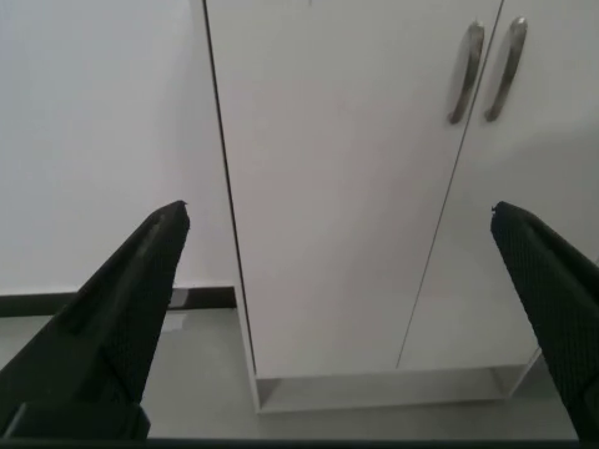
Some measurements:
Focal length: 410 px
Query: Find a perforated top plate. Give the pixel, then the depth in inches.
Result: No perforated top plate in view
